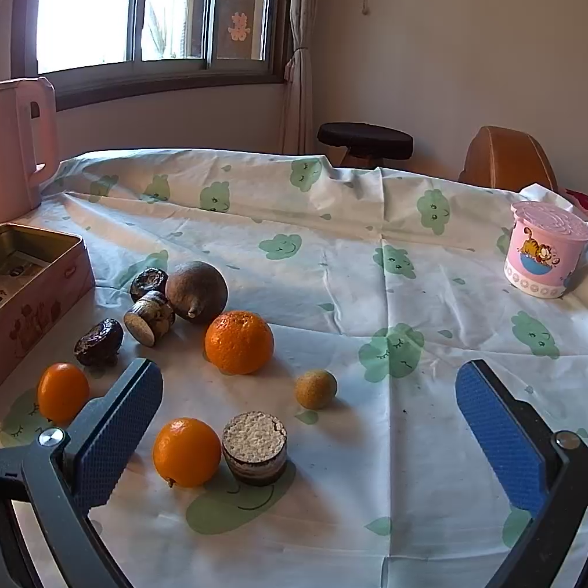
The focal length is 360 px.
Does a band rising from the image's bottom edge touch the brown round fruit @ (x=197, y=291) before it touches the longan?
no

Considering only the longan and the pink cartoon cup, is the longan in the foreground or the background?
the foreground

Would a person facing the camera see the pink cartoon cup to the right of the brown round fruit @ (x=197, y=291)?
no

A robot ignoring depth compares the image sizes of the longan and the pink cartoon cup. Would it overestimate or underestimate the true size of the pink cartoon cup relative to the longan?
underestimate

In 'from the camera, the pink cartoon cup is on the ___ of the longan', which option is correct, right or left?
right

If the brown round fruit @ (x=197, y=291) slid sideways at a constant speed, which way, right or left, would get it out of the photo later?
right

